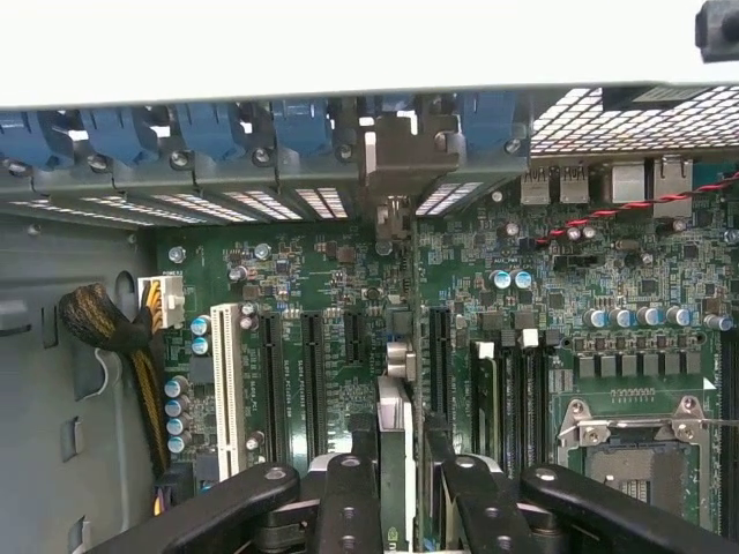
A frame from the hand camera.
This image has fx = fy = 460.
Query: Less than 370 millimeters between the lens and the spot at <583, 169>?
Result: yes
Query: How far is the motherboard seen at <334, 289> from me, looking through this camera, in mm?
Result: 221 millimeters
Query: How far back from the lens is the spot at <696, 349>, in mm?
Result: 221 millimeters
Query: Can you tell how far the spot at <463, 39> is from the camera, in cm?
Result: 6.9 centimeters
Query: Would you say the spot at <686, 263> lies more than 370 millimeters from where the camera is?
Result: no
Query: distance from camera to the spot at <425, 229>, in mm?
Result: 220 millimeters
